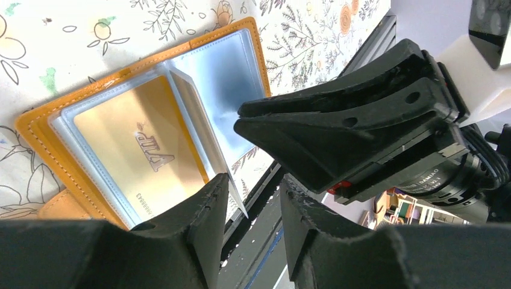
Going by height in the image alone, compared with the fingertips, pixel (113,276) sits lower.
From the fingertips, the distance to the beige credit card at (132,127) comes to 3.1 inches.
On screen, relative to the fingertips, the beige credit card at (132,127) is higher.
